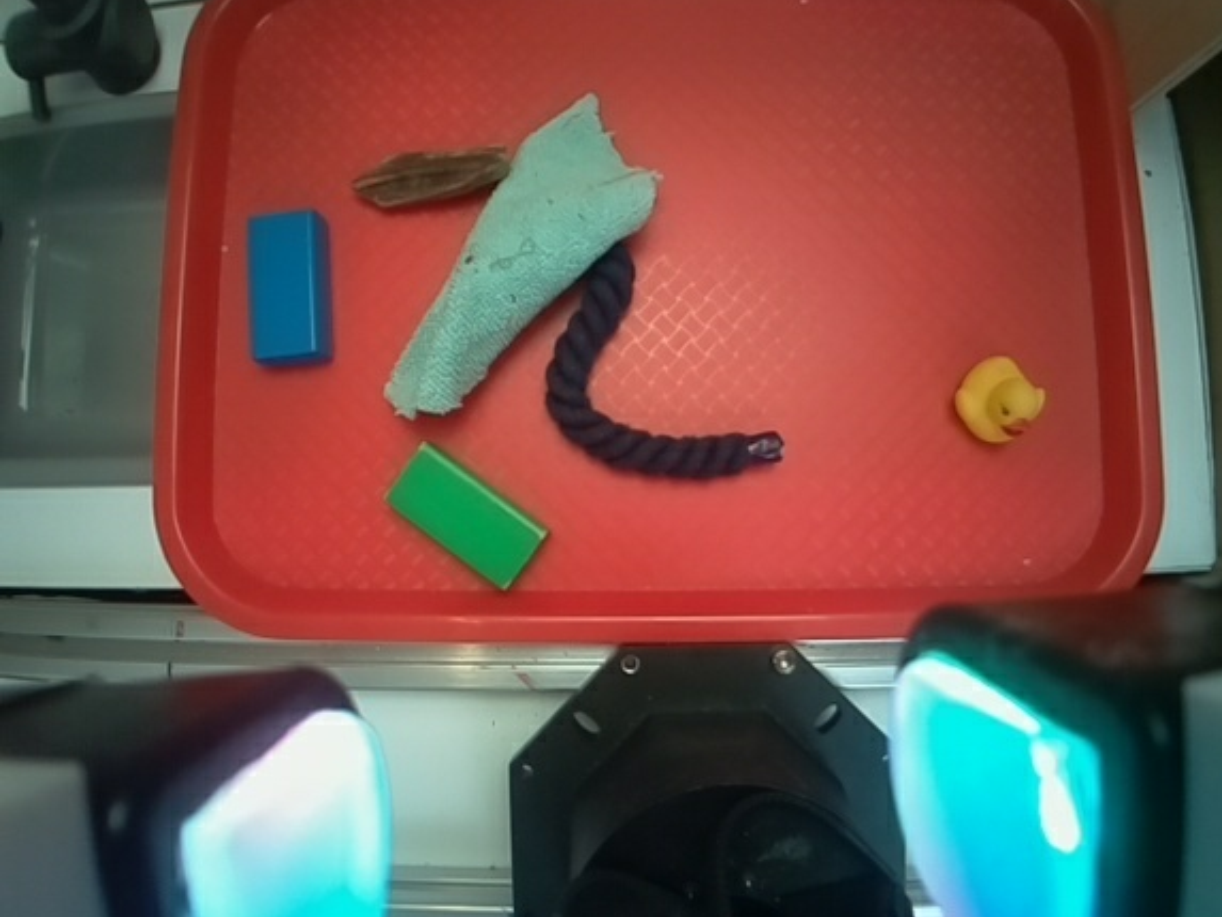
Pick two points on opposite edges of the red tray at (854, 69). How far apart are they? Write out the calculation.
Actual size ≈ 41.7 cm
Edges: (165, 292), (1146, 292)
Size in pixels = 1146 - 165 = 981 px
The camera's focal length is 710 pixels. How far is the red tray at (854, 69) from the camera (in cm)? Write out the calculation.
Depth = focal length × actual size / size in pixels = 710 × 41.7 / 981 = 30.2 cm
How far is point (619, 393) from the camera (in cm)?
29.8
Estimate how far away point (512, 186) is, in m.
0.289
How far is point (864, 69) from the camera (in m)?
0.312
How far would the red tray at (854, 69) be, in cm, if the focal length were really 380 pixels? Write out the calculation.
Depth = focal length × actual size / size in pixels = 380 × 41.7 / 981 = 16.2 cm
